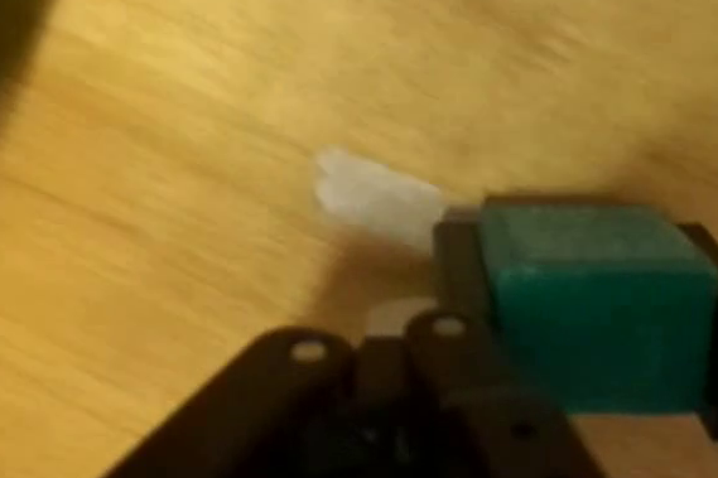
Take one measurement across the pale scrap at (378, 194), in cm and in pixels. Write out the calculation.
True size ≈ 1.4 cm
Endpoints: (366, 235), (388, 166)
Apparent size = sqrt((388 - 366)^2 + (235 - 166)^2) = 72 px
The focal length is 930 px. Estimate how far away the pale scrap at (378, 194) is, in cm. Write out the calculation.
Distance = focal length * true size / apparent size = 930 * 1.4 / 72 = 18.1 cm
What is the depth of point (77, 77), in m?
0.182
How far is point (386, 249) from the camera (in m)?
0.180
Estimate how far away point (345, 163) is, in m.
0.178
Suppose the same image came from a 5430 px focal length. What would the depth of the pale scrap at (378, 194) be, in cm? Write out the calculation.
Distance = focal length * true size / apparent size = 5430 * 1.4 / 72 = 105.6 cm
